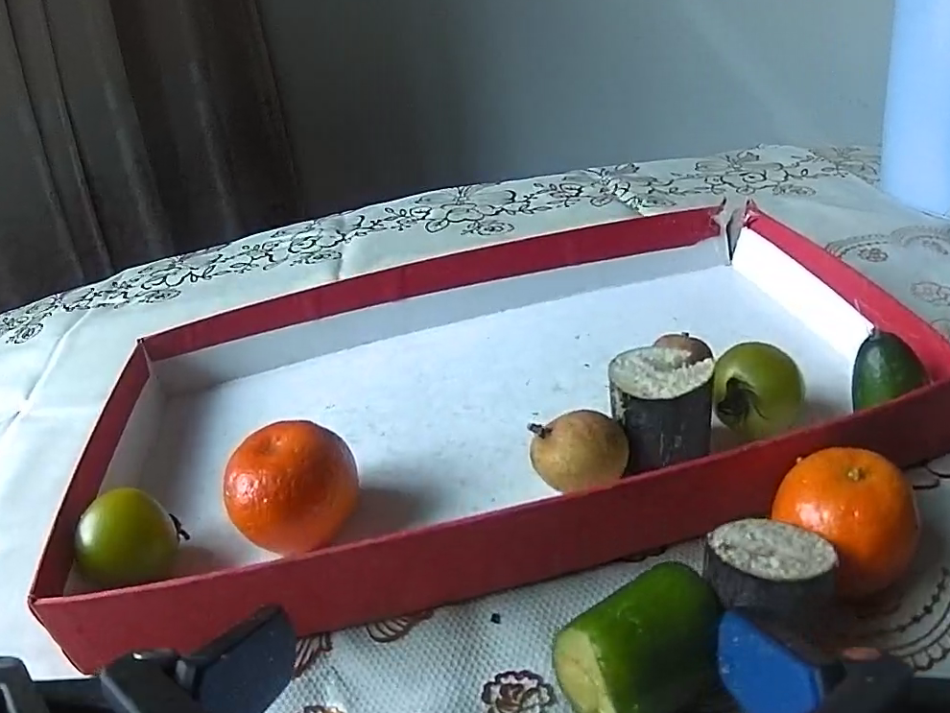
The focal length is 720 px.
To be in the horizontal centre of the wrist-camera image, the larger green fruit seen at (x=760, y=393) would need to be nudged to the left.
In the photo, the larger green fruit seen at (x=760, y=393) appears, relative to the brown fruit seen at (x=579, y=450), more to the right.
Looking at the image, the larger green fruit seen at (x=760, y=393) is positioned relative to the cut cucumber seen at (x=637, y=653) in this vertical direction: up.
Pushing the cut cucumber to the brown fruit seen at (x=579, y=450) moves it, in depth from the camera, farther
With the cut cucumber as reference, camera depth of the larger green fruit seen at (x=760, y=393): farther.
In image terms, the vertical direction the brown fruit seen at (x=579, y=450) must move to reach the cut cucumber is down.
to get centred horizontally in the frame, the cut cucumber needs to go left.
